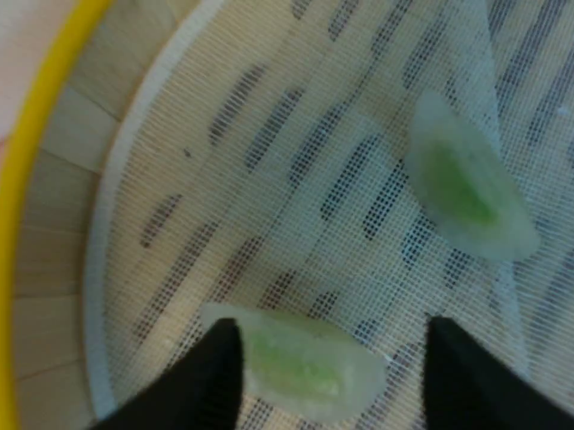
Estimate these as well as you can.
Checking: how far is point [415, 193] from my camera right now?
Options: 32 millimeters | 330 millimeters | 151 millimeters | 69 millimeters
151 millimeters
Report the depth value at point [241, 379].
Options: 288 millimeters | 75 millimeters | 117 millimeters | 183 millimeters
117 millimeters
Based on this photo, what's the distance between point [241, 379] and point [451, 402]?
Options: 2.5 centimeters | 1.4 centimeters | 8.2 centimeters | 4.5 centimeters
4.5 centimeters
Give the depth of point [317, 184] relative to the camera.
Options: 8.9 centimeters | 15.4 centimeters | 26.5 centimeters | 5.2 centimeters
15.4 centimeters
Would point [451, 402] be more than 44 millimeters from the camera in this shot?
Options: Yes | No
Yes
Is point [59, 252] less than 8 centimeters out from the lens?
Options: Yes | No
No
